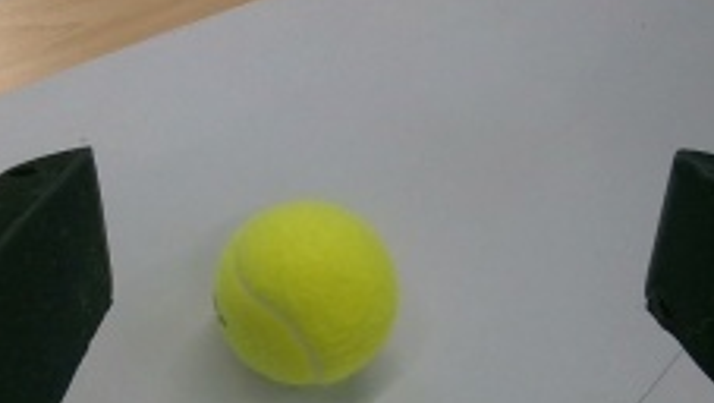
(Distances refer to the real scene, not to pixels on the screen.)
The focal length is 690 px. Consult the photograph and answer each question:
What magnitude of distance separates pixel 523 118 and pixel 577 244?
0.292 ft

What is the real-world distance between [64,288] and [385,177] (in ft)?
0.854

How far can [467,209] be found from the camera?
33.8 centimetres

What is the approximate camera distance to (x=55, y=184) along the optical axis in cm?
8.5

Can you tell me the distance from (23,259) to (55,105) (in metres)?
0.281

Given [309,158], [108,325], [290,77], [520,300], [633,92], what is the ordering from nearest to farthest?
[108,325] → [520,300] → [309,158] → [290,77] → [633,92]

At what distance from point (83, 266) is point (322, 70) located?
30.5 cm

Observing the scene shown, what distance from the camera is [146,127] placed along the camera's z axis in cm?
33.1

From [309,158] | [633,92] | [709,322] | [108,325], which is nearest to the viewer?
[709,322]

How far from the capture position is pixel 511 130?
385 millimetres

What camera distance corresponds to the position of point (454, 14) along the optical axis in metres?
0.448

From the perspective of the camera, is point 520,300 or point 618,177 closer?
point 520,300

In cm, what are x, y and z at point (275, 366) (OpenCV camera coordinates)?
(-2.8, 5.6, 22.7)

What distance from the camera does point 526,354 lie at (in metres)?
0.290

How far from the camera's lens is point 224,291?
0.755 feet

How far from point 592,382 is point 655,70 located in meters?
0.251

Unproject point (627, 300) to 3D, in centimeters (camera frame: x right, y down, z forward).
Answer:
(12.7, 4.7, 32.2)

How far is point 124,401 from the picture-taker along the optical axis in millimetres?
239

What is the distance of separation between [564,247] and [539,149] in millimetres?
67

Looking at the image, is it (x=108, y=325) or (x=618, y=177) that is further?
(x=618, y=177)

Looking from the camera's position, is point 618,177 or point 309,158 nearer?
point 309,158

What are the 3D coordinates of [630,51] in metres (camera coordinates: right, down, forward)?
(0.180, -0.098, 0.463)

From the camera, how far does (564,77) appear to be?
428 mm
